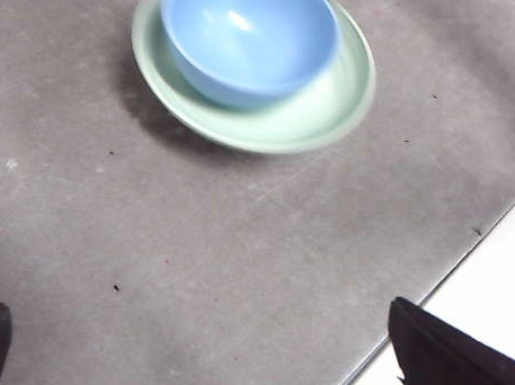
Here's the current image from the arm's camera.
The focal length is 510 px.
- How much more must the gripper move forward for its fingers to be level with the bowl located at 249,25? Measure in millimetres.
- ~390 mm
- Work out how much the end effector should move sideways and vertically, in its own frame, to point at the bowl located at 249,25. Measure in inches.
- right 1.7 in / up 2.0 in
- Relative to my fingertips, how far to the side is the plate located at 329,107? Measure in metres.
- right 0.112 m
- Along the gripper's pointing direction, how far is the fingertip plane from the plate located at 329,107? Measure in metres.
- ~0.346 m
